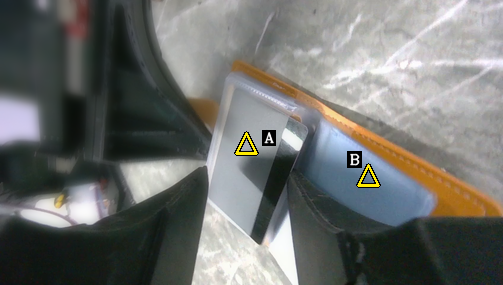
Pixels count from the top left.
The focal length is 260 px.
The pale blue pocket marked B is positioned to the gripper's right.
